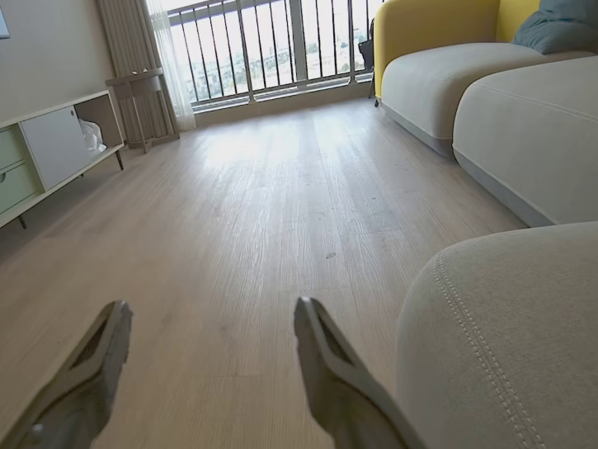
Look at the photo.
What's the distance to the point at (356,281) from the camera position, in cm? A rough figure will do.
The point at (356,281) appears at a camera distance of 108 cm.
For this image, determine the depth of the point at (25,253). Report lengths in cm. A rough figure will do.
The point at (25,253) has a depth from the camera of 150 cm.
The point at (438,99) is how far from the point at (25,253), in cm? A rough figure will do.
Going straight from the point at (25,253) to the point at (438,99) covers 175 cm.
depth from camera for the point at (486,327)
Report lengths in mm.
The point at (486,327) appears at a camera distance of 382 mm.
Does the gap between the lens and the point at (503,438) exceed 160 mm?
yes
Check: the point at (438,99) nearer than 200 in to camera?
yes
